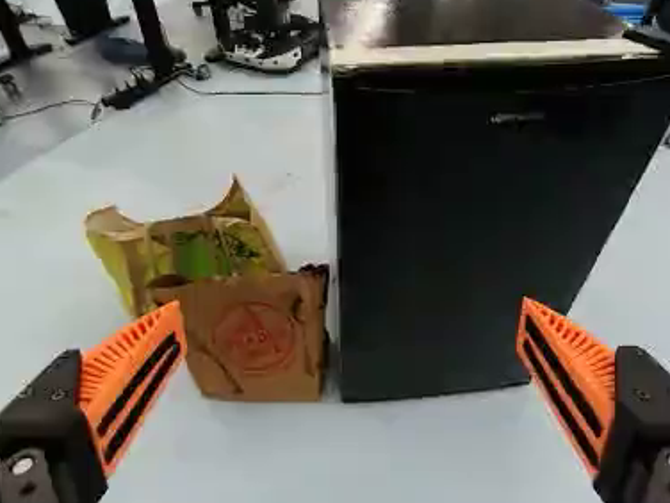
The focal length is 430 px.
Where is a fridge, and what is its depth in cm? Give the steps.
Position in the image: (490, 202)
Opposite edges: (335, 193), (636, 187)
Size in the image = √((636 - 335)² + (193 - 187)²) = 301 px
Physical size ≈ 45.2 cm
Depth = focal length · physical size / size in the image = 430 · 45.2 / 301 = 64.6 cm
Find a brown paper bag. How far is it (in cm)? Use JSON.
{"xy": [250, 330], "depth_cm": 92.3}
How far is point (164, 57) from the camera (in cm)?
225.2
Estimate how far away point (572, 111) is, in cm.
53.9
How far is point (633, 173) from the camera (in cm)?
62.1
